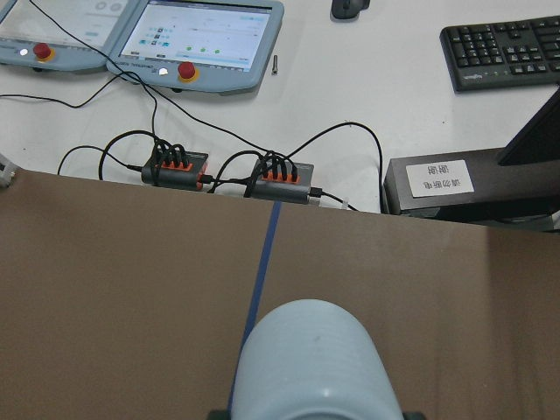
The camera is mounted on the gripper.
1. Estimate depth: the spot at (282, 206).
Close to 20.1 in.
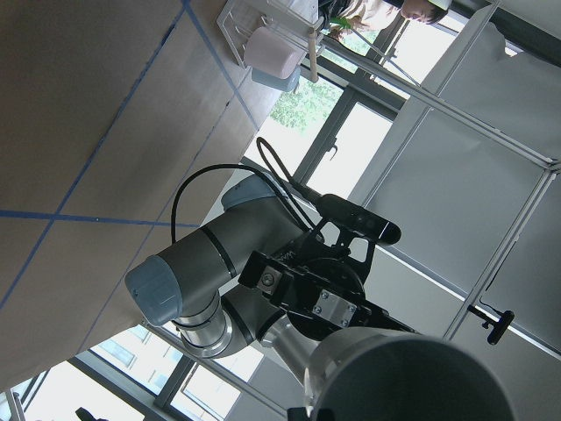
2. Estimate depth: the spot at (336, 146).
Close to 111.8 in.
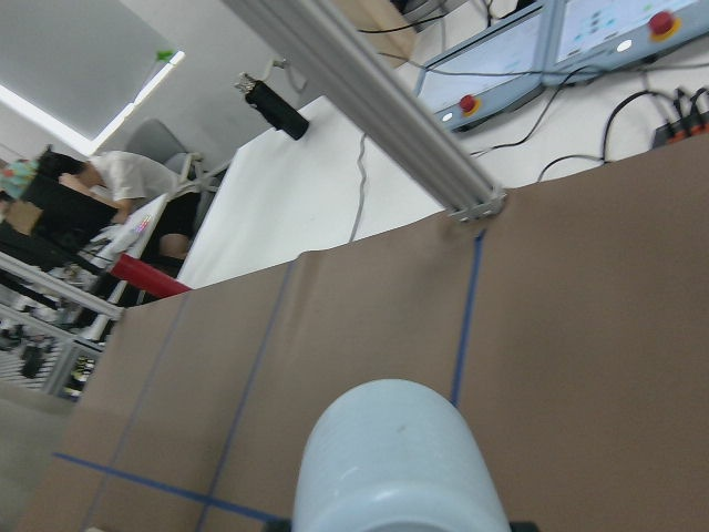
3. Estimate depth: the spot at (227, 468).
Close to 29.2 in.
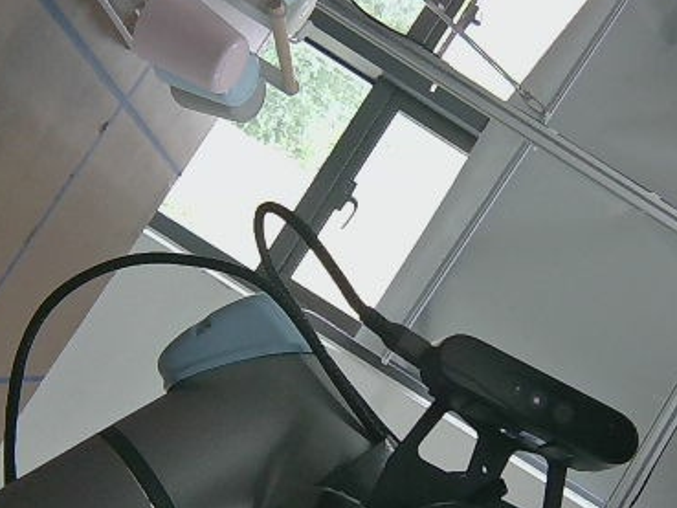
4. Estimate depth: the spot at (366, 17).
Close to 56.8 in.
